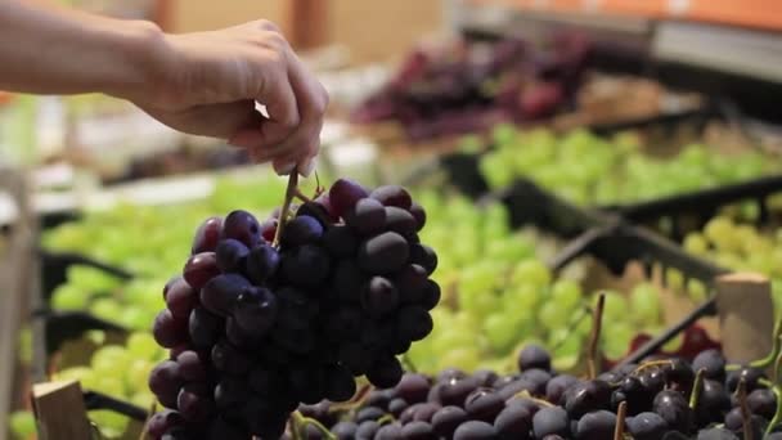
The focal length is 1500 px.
How wide does the dark grape near 383,254 measure, in mm? Roughly is fine. Tell me briefly.
Measured across, the dark grape near 383,254 comes to 20 mm.
Who's closer to the camera, the grape stem near 596,336 or the dark grape near 383,254? Answer in a sentence.
Out of the grape stem near 596,336 and the dark grape near 383,254, closest to the camera is the dark grape.
how far between the grape stem near 596,336 and the dark grape near 383,254
(Unit: mm) Roughly is fine. Answer in a sentence.
distance from the grape stem near 596,336 to the dark grape near 383,254 is roughly 197 mm
